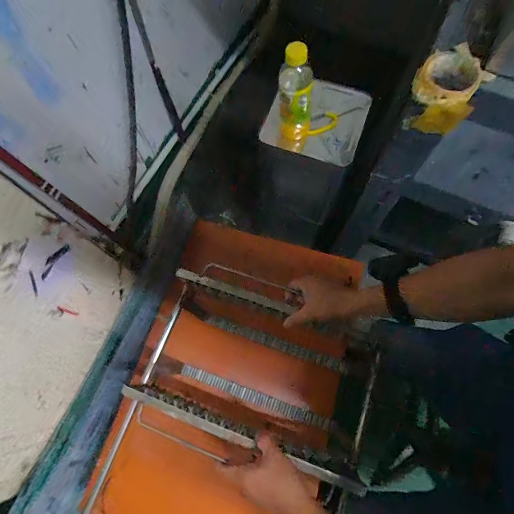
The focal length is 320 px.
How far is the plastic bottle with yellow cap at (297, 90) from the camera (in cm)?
67.6
